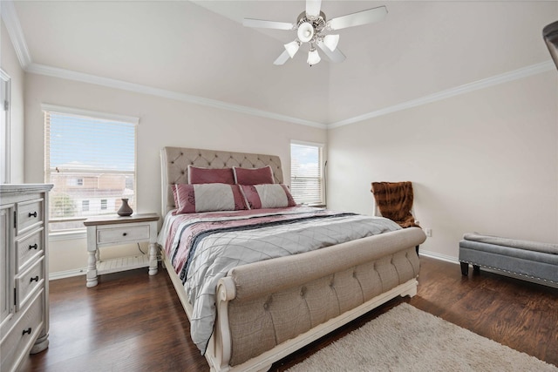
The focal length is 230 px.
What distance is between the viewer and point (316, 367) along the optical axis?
1.33 metres

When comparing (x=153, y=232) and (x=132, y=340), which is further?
(x=153, y=232)

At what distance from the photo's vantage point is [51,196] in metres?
2.60

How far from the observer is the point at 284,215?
91.4 inches

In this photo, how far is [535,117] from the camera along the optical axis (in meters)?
2.53

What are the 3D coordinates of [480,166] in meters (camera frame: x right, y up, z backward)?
(2.57, 0.24, -2.92)

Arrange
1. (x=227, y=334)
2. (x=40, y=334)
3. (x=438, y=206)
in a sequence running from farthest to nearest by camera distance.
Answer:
(x=438, y=206) > (x=40, y=334) > (x=227, y=334)

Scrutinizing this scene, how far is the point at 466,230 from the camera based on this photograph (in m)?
3.06

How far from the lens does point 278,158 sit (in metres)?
4.11

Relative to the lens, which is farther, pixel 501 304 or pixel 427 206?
pixel 427 206

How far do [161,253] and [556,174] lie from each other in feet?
15.1

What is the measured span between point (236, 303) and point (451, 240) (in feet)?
10.9

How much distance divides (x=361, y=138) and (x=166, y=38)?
338 centimetres

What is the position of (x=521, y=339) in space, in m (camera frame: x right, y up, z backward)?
(1.68, -1.06, -1.59)

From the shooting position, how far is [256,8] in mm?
2443

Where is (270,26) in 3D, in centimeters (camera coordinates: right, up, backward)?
(-7, 136, -196)

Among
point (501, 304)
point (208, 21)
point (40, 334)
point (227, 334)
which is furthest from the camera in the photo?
point (208, 21)

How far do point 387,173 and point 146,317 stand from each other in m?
3.78

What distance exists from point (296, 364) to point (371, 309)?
2.77ft

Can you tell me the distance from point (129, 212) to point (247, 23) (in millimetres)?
2379

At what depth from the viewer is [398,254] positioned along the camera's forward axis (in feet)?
6.63

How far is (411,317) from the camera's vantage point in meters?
1.81

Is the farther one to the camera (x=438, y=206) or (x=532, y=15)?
(x=438, y=206)
